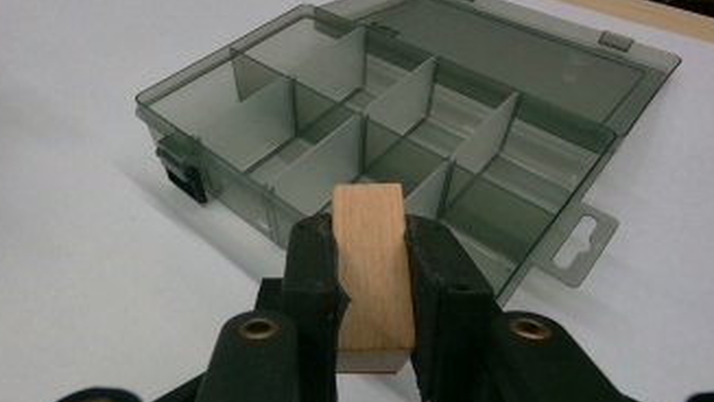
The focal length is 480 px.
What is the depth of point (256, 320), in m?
0.07
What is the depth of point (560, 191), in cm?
24.3
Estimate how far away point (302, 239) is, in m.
0.09
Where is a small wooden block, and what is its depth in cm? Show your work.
Position in the image: (370, 267)
Edges: (370, 183), (376, 373)
Apparent size = sqrt((376 - 370)^2 + (373 - 183)^2) = 190 px
Physical size: about 3.5 cm
Depth = focal length * physical size / apparent size = 480 * 3.5 / 190 = 8.8 cm
